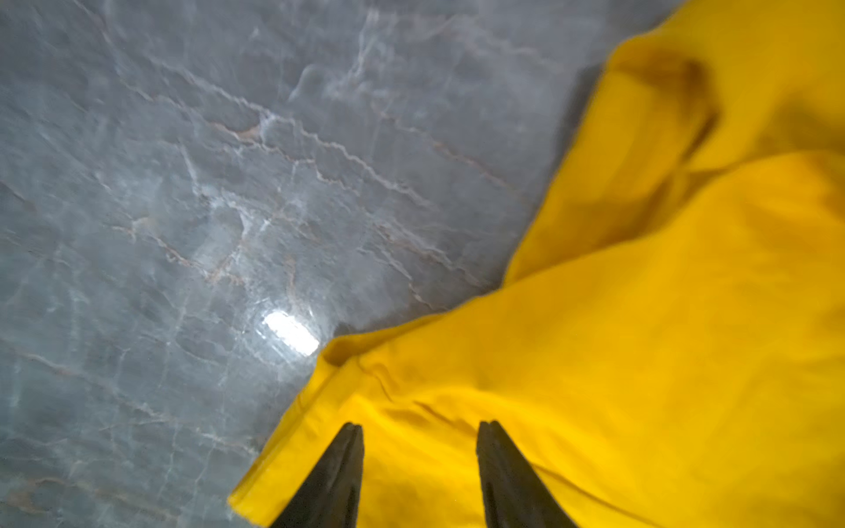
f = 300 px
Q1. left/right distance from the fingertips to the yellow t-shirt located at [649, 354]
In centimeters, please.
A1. It comes to 9.0 cm to the right.

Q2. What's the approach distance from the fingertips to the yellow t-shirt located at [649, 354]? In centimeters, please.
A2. 2.6 cm from the fingertips.

